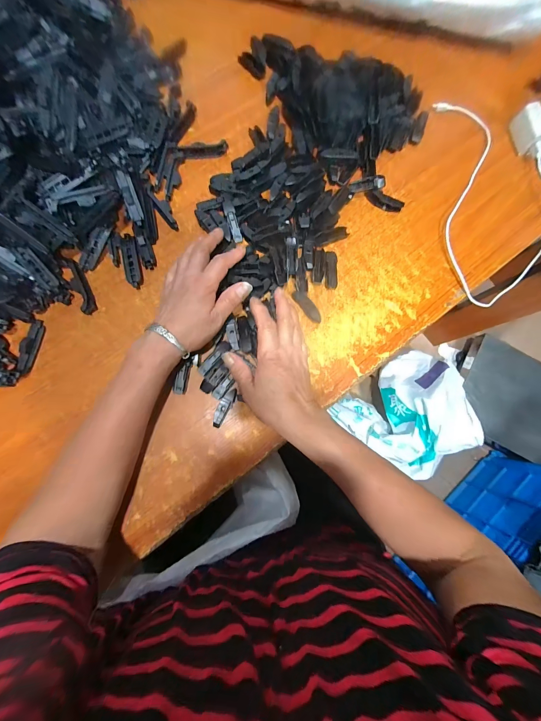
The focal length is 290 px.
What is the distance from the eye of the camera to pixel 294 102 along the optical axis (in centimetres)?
42.4

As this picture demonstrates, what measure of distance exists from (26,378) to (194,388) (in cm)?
20.8

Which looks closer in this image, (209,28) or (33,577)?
(33,577)

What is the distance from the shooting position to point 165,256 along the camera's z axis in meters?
0.407

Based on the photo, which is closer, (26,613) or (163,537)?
(26,613)

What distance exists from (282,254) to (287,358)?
0.146m

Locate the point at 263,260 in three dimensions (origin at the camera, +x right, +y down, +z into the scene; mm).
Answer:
(-9, -131, 385)

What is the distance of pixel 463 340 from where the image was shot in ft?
3.515

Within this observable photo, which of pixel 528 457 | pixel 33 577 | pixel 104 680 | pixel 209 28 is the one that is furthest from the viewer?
pixel 528 457

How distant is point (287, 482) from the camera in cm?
39.0

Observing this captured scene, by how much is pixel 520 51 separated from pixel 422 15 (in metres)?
0.200

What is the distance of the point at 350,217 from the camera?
426 millimetres

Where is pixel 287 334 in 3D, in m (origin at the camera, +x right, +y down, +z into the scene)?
(0.020, -0.031, 0.349)

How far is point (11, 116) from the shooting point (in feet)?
1.038

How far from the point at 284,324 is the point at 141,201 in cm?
25.5

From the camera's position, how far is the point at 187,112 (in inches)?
17.06

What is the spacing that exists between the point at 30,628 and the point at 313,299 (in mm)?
402

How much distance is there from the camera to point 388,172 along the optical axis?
44.3 centimetres

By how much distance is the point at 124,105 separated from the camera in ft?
1.257

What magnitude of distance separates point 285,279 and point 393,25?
49.9cm

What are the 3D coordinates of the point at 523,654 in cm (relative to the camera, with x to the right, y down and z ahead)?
(14.5, 16.8, 16.8)

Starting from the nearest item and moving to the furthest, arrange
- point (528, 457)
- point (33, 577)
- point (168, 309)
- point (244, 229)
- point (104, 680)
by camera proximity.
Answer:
point (104, 680) → point (33, 577) → point (168, 309) → point (244, 229) → point (528, 457)

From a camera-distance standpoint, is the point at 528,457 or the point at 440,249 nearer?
the point at 440,249
